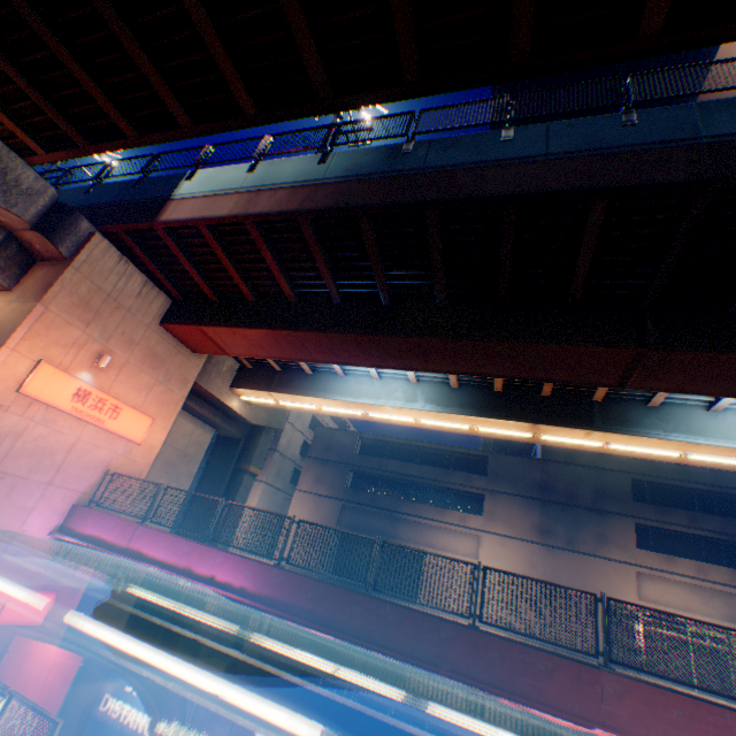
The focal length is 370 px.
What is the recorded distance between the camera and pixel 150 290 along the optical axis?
14.0m

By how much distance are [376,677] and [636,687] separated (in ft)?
18.3

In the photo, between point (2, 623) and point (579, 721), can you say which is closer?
point (2, 623)

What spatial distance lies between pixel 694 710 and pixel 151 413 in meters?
16.8

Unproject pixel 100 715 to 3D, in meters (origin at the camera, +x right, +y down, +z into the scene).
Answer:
(-6.23, 8.11, 8.58)

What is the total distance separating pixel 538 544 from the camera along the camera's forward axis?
84.0 ft

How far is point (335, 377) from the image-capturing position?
57.9ft

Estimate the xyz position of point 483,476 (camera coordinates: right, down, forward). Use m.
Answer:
(9.04, 8.50, 28.80)

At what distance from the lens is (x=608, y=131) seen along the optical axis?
8.12m

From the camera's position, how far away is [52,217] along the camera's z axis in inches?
449

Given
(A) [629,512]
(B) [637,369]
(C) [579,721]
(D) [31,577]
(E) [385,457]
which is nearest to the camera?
(D) [31,577]

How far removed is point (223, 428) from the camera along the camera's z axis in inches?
836

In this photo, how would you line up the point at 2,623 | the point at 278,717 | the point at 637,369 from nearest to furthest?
the point at 278,717, the point at 2,623, the point at 637,369

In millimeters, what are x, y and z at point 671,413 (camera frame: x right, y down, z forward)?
(10737, 1610, 13039)

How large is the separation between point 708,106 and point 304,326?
36.6 ft

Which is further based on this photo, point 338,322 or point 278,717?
point 338,322

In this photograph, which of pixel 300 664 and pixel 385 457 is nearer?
pixel 300 664

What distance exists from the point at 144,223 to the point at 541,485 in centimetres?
2873

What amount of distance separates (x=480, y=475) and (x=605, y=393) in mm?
16736

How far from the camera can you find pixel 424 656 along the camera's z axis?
303 inches

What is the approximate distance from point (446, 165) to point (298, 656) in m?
10.1

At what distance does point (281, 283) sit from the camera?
1244cm

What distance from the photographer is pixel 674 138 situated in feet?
24.6
